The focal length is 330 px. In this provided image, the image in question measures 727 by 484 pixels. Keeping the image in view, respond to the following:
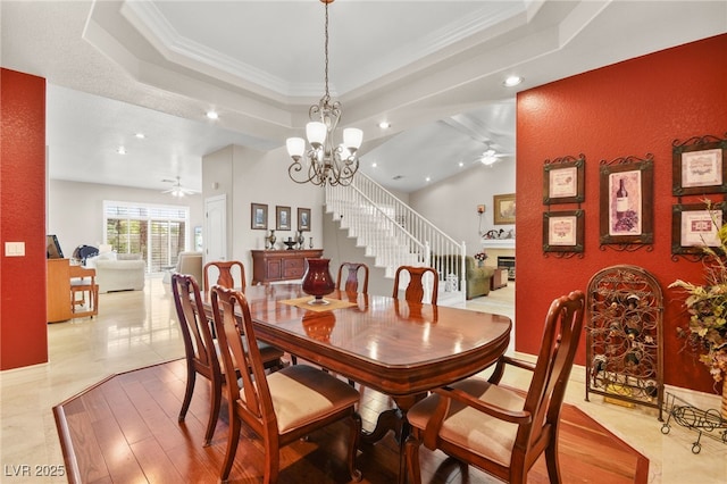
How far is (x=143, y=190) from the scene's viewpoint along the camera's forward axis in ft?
33.8

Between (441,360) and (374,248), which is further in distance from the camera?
(374,248)

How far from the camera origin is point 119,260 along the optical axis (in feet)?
25.3

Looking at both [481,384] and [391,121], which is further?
[391,121]

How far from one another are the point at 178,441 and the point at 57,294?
4.21 meters

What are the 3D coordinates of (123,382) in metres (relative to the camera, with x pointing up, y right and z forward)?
(-1.21, -2.06, 2.79)

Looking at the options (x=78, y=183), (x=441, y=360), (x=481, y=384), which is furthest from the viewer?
(x=78, y=183)

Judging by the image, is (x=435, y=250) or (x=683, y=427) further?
(x=435, y=250)

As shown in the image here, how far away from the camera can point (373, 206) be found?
6.72m

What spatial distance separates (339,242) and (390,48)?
4.14 m

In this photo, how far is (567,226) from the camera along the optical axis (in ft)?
9.72

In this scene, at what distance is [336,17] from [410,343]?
8.95 ft

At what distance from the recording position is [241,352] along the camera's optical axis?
146 centimetres

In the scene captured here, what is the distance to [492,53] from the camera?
2.94 meters

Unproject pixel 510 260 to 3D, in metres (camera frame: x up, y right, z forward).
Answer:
(-0.55, 4.34, 9.59)

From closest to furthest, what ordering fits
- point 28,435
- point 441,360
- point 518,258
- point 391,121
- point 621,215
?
point 441,360, point 28,435, point 621,215, point 518,258, point 391,121

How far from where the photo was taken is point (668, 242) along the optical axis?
2510 millimetres

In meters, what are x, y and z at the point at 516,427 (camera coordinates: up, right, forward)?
(-0.77, 0.63, 1.35)

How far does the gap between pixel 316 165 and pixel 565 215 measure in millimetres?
2300

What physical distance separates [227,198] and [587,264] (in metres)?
5.44

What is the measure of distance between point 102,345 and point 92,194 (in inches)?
307

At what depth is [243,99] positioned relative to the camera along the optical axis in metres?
3.88

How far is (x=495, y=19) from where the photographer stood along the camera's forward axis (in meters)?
2.67
